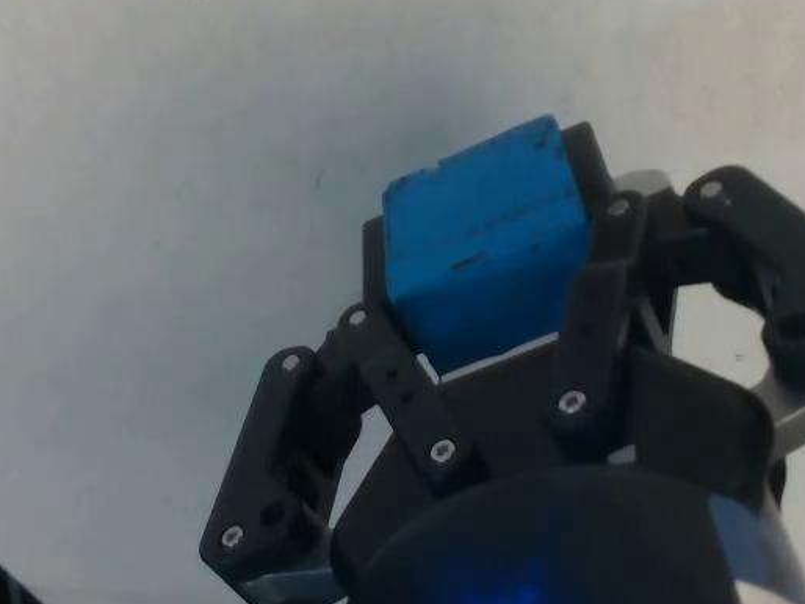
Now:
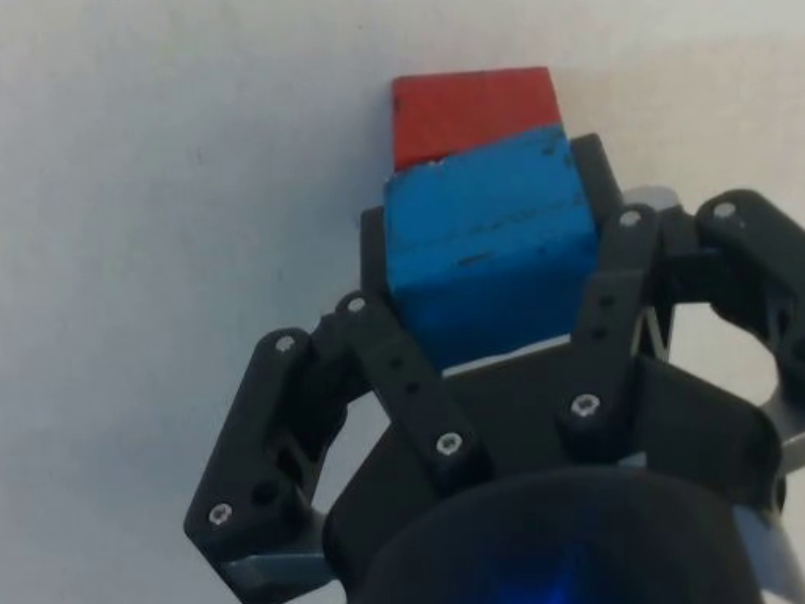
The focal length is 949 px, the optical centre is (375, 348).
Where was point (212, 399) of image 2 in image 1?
[106, 55]
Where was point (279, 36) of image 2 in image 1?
out of view
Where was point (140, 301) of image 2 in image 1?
out of view
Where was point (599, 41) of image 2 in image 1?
out of view
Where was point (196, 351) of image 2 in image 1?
out of view
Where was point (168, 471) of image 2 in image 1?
[80, 162]
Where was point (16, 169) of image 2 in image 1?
out of view
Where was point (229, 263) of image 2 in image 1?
out of view
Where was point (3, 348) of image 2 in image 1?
out of view
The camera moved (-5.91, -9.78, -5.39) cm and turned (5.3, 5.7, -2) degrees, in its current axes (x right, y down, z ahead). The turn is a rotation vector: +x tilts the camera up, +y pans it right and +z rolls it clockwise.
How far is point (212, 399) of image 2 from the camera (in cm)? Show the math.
Same point in image 1: (106, 55)
Lens distortion: small
With the camera's turn undone = (106, 55) rotated by (-5.3, -5.7, 2) degrees = (18, 130)
Parallax in y = 130 - 399 = -269 px
Pixels from centre = 130 - 348 = -218 px
Depth = (focal length * move down - pixels from centre * move ahead) / parallax = (949 * (-9.78) - (-218) * (-5.39)) / (-269) = (-9281.22 - 1175.02) / (-269) = -10456.24 / (-269) = 38.9 cm
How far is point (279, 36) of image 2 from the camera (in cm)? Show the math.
Same point in image 1: out of view, so can't triangulate
Estimated depth: about 29.2 cm
